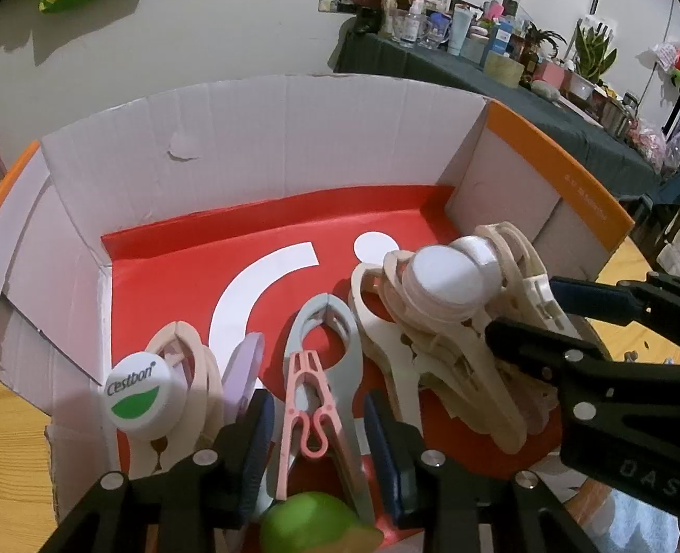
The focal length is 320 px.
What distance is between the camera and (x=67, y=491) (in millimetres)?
69

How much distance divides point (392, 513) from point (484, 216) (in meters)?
0.212

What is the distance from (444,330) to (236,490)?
0.108m

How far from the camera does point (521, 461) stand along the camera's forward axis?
133 mm

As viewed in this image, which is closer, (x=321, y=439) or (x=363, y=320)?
(x=321, y=439)

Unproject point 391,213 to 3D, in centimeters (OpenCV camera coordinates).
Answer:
(3.9, -4.8, 24.1)

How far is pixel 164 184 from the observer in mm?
158

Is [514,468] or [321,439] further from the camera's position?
[514,468]

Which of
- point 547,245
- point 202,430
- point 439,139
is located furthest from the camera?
point 439,139

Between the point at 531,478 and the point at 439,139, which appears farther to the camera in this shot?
the point at 439,139

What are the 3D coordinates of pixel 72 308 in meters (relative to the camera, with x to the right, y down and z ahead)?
(-0.138, 0.012, 0.124)

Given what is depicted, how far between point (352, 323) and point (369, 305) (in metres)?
0.024

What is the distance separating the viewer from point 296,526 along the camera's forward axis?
0.081 meters

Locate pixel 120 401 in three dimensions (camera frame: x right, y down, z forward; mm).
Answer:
(-76, 41, 85)

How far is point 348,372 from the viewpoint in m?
0.140

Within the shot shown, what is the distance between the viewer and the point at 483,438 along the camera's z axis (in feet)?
0.466

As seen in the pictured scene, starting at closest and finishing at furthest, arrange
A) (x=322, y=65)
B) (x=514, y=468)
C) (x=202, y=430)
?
(x=202, y=430)
(x=514, y=468)
(x=322, y=65)

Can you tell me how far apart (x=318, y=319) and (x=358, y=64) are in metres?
0.897

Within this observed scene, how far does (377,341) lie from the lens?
0.499ft

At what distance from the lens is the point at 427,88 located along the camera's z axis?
169mm

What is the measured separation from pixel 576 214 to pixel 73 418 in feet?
0.914

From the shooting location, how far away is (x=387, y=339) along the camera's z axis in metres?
0.153

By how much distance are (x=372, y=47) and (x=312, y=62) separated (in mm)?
233
